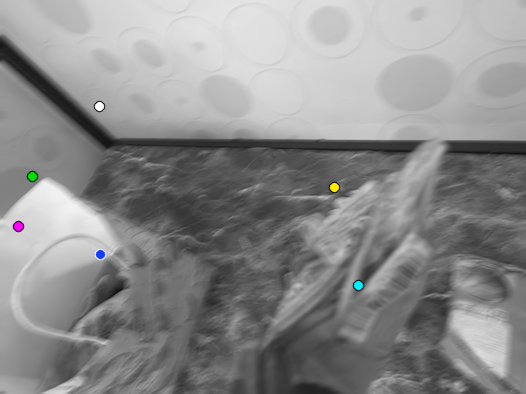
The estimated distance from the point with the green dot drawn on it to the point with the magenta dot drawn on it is 44.2 centimeters.
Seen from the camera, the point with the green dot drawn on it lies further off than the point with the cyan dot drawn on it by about 63.9 centimeters.
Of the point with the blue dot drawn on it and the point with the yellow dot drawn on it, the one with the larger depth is the point with the yellow dot drawn on it.
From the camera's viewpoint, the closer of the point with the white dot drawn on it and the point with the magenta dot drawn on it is the point with the magenta dot drawn on it.
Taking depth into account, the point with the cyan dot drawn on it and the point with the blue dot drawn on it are 46.6 centimeters apart.
